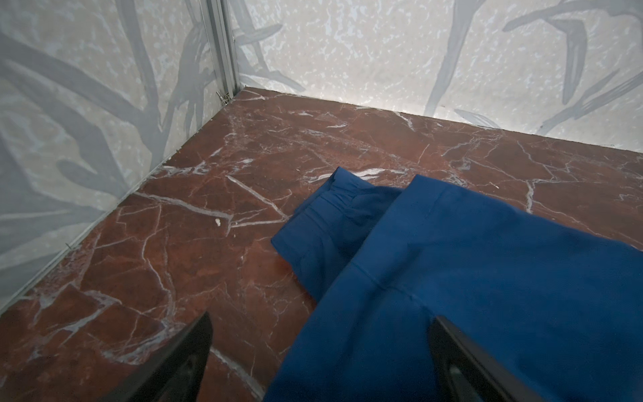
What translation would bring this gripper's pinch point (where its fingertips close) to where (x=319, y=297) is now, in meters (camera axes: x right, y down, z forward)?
(0.000, 0.017, 0.074)

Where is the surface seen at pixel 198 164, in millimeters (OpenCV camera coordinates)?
(-144, -40, 266)

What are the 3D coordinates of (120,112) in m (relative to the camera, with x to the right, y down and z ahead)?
(-0.239, -0.098, 0.268)

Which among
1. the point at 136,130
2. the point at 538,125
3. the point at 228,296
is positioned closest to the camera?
the point at 228,296

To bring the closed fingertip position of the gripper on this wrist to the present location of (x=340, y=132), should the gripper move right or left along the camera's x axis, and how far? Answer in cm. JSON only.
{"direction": "right", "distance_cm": 3.0}

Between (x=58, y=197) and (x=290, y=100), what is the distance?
0.315 m

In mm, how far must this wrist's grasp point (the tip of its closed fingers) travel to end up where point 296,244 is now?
100

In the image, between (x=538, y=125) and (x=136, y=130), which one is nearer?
(x=136, y=130)

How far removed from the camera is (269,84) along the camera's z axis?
1.476 ft

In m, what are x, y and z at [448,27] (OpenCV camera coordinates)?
(0.198, -0.250, 0.348)

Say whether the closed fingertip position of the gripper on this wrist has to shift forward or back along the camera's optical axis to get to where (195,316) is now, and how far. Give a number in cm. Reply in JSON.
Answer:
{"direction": "forward", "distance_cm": 6.3}

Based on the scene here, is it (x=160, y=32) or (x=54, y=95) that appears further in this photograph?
(x=160, y=32)

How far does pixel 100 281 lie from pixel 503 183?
42.4cm

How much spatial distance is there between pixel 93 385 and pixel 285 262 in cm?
12.8

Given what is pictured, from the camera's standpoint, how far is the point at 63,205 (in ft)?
0.747

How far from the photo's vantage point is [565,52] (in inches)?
13.49

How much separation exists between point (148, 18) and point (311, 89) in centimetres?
25.5

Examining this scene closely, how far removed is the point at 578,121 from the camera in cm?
39.5

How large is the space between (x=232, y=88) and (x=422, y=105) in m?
0.368

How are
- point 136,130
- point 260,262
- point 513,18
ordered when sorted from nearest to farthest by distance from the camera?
point 260,262, point 136,130, point 513,18

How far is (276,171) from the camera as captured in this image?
0.883ft

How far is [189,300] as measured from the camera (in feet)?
0.539

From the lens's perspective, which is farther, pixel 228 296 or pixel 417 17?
pixel 417 17

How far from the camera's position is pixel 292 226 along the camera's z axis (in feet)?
0.661

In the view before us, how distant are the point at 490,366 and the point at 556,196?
1.076 feet

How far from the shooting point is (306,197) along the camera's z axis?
0.799 feet

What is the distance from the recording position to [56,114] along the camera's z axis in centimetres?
21.1
